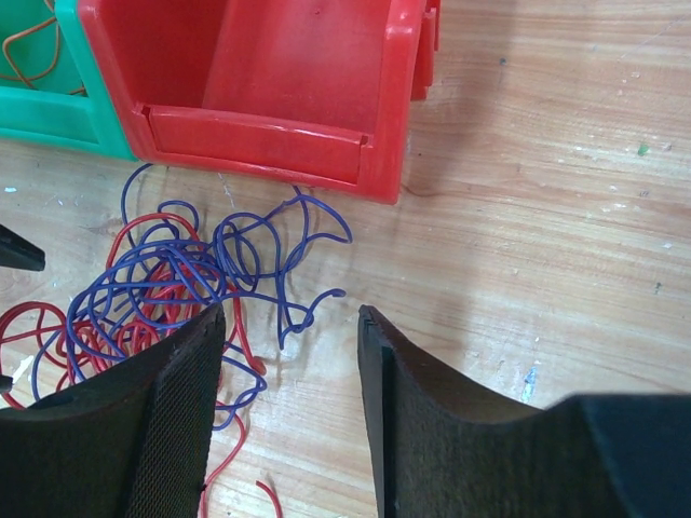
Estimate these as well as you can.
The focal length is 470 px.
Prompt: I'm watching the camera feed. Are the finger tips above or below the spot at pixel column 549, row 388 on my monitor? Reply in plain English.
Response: In the camera image, the finger tips are above the spot at pixel column 549, row 388.

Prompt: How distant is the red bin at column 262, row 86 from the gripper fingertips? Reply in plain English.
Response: Roughly 13.0 centimetres.

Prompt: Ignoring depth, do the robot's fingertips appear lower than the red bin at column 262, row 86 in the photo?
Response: Yes.

